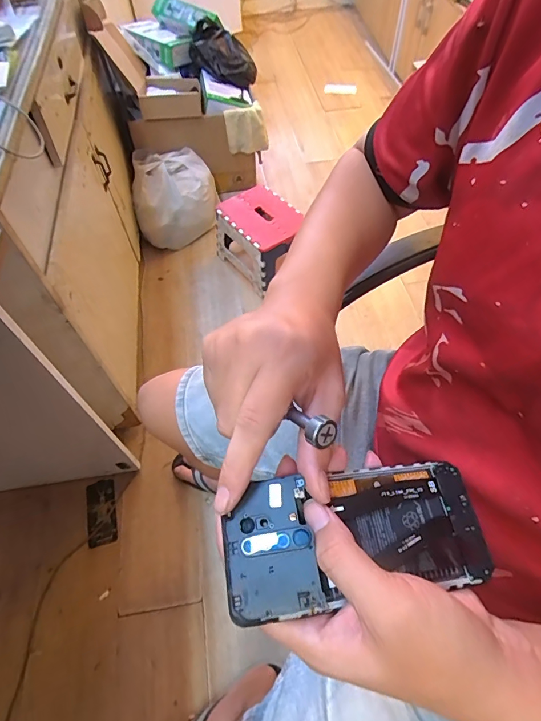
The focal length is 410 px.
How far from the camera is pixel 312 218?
0.396m

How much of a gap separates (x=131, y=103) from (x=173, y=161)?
1.214 ft

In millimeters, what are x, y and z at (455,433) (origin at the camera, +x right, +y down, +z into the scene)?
(145, 57, 323)

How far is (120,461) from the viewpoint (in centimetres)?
102.5

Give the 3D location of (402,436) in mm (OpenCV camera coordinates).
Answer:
(123, 71, 384)

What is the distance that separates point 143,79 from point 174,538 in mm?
1681

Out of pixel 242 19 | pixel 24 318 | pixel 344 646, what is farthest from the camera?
pixel 242 19

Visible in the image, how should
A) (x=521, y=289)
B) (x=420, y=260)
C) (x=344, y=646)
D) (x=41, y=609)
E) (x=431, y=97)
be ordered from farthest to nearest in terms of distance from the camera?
(x=41, y=609) > (x=420, y=260) > (x=431, y=97) > (x=521, y=289) > (x=344, y=646)

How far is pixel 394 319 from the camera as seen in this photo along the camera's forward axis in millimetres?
1342

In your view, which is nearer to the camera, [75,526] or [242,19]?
[75,526]

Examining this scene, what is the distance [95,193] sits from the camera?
1081mm

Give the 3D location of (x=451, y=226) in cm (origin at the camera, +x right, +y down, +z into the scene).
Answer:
(13.0, -9.6, 29.7)

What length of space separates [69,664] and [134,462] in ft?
1.409

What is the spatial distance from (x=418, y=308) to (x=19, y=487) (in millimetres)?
1278

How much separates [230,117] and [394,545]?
5.150 feet

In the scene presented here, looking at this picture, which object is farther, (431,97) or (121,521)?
(121,521)

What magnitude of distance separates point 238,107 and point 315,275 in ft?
4.599

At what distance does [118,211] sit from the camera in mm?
1280

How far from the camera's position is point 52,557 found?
100.0 centimetres

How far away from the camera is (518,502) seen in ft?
0.854

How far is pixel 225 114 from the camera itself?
145.8 centimetres

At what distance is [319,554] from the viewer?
0.217m

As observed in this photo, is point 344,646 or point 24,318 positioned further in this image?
point 24,318
